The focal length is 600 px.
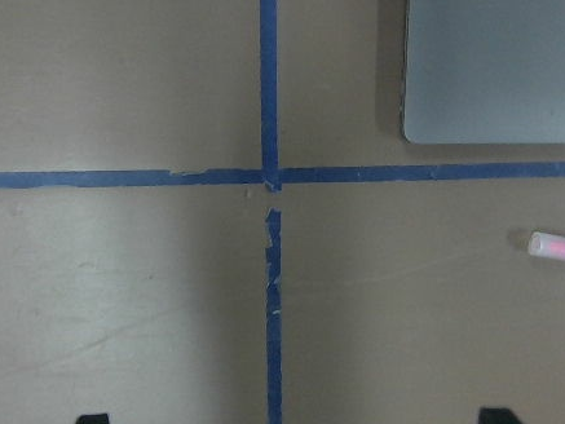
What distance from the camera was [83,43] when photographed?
0.357m

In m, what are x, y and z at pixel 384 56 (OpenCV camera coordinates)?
(0.064, -0.098, 0.380)

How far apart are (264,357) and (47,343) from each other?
0.483 ft

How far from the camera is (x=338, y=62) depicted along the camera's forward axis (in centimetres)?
37.7

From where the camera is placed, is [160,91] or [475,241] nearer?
[160,91]

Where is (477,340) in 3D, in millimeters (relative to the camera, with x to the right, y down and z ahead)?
(137, 90, 430)

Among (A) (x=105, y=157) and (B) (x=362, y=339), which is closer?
(A) (x=105, y=157)

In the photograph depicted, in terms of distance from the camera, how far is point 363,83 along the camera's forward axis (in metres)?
0.382

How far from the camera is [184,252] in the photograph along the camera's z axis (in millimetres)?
392

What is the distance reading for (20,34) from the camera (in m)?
0.352

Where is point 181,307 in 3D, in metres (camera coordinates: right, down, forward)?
(-0.068, 0.064, 0.400)

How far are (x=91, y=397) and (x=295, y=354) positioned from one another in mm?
144

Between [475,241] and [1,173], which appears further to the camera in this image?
[475,241]

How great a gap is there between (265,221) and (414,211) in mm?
99

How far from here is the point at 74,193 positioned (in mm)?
376

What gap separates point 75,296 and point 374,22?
261mm

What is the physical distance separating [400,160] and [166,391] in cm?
22.3

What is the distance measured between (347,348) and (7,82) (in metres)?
0.283

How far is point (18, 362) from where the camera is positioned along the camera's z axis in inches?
15.55

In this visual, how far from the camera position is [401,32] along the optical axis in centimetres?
37.8

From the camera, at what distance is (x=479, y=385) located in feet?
1.436
